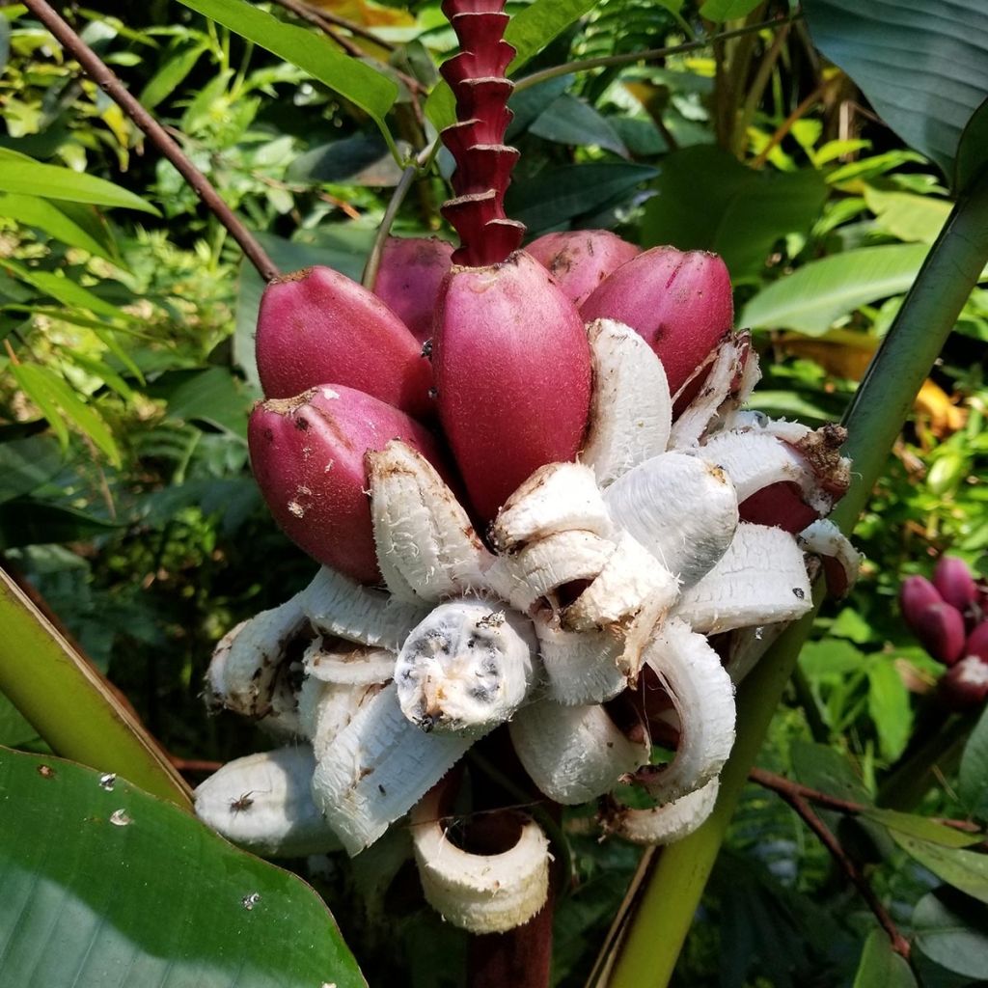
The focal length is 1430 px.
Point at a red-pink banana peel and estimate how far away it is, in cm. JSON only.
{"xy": [507, 375], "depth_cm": 36.8}
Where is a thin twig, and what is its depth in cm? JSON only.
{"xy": [649, 53], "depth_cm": 47.2}
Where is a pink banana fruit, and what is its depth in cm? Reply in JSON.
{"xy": [328, 469], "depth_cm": 37.0}
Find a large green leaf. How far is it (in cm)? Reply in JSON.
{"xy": [728, 207], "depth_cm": 61.1}
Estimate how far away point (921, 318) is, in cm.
46.3
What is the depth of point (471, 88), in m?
0.386
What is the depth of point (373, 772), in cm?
37.6
